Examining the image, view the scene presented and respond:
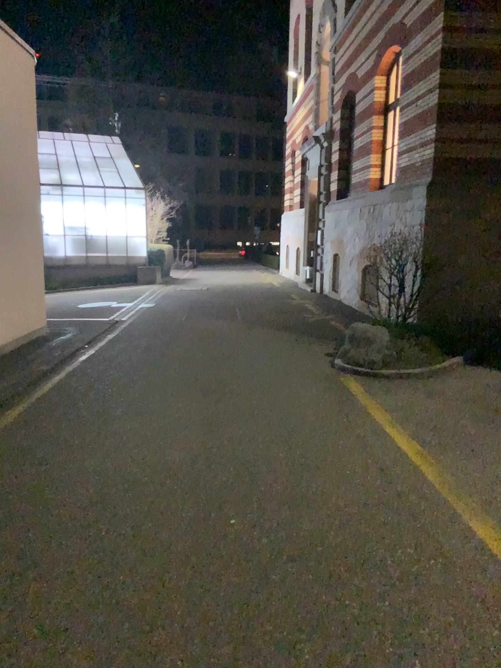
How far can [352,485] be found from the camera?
3410mm

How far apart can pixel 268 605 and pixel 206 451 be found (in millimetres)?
1736

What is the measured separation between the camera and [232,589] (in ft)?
7.93

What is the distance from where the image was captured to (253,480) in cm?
351

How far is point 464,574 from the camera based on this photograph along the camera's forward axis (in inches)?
98.3

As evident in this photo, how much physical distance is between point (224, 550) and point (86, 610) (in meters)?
0.70

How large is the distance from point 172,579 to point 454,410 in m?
3.13

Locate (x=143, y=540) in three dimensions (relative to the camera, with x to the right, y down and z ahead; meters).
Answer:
(-0.54, 1.09, 2.83)

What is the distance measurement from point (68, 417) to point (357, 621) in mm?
3222

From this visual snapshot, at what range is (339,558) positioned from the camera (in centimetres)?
264

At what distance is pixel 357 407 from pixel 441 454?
1122mm

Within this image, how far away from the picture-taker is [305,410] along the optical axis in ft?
16.0

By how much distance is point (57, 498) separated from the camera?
10.9ft

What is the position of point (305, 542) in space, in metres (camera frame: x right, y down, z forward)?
(0.28, 1.08, 2.78)

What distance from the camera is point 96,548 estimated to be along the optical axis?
2766 millimetres

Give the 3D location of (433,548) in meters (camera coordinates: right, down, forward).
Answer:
(0.90, 1.08, 2.71)

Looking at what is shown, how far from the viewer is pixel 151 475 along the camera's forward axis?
11.8 ft
